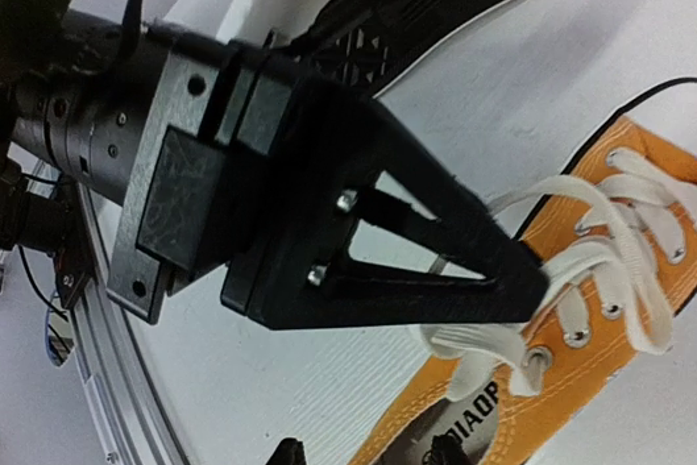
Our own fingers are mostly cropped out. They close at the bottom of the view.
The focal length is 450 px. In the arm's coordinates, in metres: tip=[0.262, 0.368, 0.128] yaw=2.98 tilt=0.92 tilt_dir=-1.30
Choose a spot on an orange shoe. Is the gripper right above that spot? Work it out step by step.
Orange shoe: at (631, 231)
Going straight down, the gripper lands at: (466, 423)
Error right in the picture ≈ 0.066 m
Error up in the picture ≈ 0.063 m
Picture right, in the arm's axes = (cos(yaw), sin(yaw)) = (cos(2.98), sin(2.98)) = (-0.987, 0.161)
Picture up, in the arm's axes = (-sin(yaw), cos(yaw)) = (-0.161, -0.987)
Move = error right × picture right + error up × picture up = 0.066 × (-0.987, 0.161) + 0.063 × (-0.161, -0.987) = (-0.075, -0.052) m
Target = tip + move = (0.262, 0.368) + (-0.075, -0.052) = (0.187, 0.316) m
Distance to move = √((-0.075)² + (-0.052)²) = 0.091 m
Lined up (within 0.02 m)? 0.091 ≥ 0.02, so no
